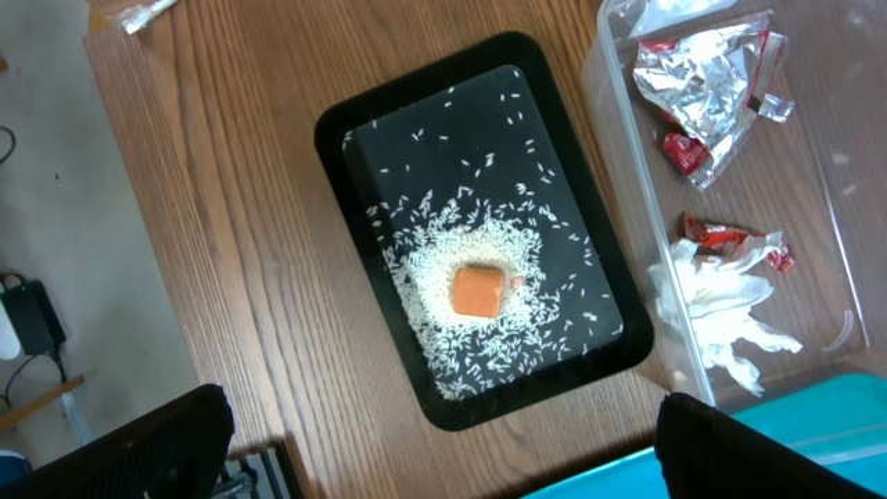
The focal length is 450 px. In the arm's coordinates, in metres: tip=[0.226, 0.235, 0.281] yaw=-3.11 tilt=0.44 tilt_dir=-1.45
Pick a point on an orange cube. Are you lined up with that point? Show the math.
Orange cube: at (478, 283)
Where the gripper would land: (458, 288)
Error right in the image ≈ 0.016 m
Error up in the image ≈ 0.003 m
Image right, in the arm's axes = (cos(yaw), sin(yaw)) = (cos(-3.11), sin(-3.11)) = (-1.000, -0.032)
Image up, in the arm's axes = (-sin(yaw), cos(yaw)) = (0.032, -1.000)
Move = error right · image right + error up · image up = 0.016 · (-1.000, -0.032) + 0.003 · (0.032, -1.000) = (-0.016, -0.004) m
New position = tip + move = (0.226, 0.235) + (-0.016, -0.004) = (0.210, 0.231) m
Distance to move = √((-0.016)² + (-0.004)²) = 0.016 m
Lined up (within 0.02 m)? 0.016 < 0.02, so yes
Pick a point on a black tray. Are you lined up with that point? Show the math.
Black tray: at (509, 50)
Where the gripper would land: (458, 288)
Error right in the image ≈ 0.040 m
Error up in the image ≈ 0.193 m
Image right, in the arm's axes = (cos(yaw), sin(yaw)) = (cos(-3.11), sin(-3.11)) = (-1.000, -0.032)
Image up, in the arm's axes = (-sin(yaw), cos(yaw)) = (0.032, -1.000)
Move = error right · image right + error up · image up = 0.040 · (-1.000, -0.032) + 0.193 · (0.032, -1.000) = (-0.034, -0.194) m
New position = tip + move = (0.226, 0.235) + (-0.034, -0.194) = (0.192, 0.041) m
Distance to move = √((-0.034)² + (-0.194)²) = 0.197 m
Lined up (within 0.02 m)? 0.197 ≥ 0.02, so no
